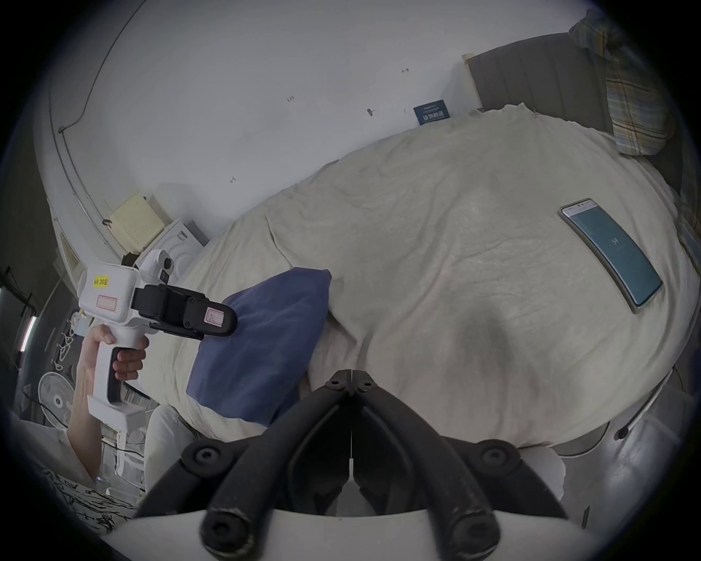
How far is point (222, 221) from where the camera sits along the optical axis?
1.42 m

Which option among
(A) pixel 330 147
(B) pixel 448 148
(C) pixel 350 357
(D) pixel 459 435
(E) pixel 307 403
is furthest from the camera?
(A) pixel 330 147

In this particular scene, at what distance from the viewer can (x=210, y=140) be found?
96.1cm

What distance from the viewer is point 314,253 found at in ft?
1.17

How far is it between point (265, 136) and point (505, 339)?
1.38 m

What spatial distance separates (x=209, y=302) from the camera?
18.8 cm

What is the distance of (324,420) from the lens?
0.204ft

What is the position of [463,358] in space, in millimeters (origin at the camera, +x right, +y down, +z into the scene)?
(92, 63, 145)

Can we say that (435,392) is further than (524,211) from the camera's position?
No

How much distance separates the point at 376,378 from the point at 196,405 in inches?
13.92

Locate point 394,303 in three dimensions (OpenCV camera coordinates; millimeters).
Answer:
(46, 24, 212)

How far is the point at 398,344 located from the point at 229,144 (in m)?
1.48

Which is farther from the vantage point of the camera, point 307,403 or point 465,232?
point 465,232

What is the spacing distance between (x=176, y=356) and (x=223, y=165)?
50.07 inches

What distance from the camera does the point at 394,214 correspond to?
0.32 meters

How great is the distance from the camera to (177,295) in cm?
16.8

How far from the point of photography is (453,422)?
118 millimetres

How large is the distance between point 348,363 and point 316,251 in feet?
0.72

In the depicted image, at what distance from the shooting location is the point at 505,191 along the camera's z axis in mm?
227

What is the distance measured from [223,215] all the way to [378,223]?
5.037 feet

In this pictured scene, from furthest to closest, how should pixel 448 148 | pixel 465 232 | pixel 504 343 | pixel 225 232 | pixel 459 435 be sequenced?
pixel 225 232 → pixel 448 148 → pixel 465 232 → pixel 504 343 → pixel 459 435

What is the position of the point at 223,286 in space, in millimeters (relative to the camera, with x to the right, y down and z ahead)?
(-332, 15, 480)

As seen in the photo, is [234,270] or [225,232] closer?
[234,270]
